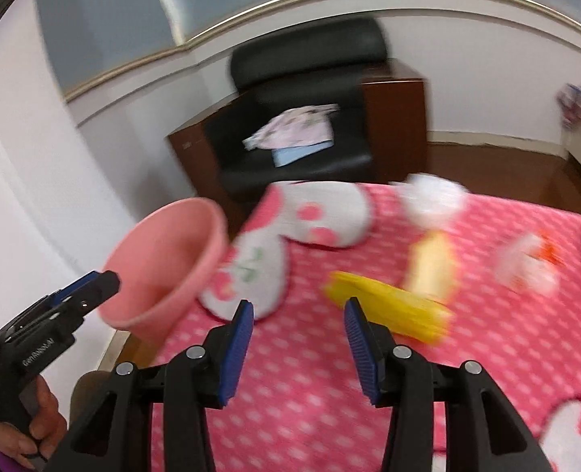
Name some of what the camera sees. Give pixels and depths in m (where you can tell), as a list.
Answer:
- yellow wrapper (386, 306): 0.160 m
- white crumpled wad (435, 201): 0.188 m
- white-orange wrapper (528, 266)
- pink dotted blanket (297, 379): 0.169 m

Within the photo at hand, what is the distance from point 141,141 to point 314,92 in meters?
0.893

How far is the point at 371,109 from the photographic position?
23.19 inches

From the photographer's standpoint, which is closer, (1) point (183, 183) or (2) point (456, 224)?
(2) point (456, 224)

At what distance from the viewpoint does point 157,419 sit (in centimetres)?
15.9

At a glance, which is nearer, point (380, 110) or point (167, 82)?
point (380, 110)

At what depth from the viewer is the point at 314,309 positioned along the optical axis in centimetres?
21.1

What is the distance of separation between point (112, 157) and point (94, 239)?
458 millimetres

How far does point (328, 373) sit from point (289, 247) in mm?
145

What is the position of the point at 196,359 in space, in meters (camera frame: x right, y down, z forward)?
(-0.031, 0.040, 0.070)

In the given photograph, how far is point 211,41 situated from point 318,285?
5.206ft

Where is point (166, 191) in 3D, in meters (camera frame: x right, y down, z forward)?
(-0.687, -0.249, 1.250)

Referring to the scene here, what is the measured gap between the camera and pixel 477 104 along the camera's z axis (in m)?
0.966

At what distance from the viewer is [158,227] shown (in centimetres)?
38.5

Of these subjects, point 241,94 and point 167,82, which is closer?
point 241,94

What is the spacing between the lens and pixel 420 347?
156 millimetres

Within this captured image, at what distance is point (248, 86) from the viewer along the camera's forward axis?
1.114m

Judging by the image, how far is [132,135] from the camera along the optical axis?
0.997 metres
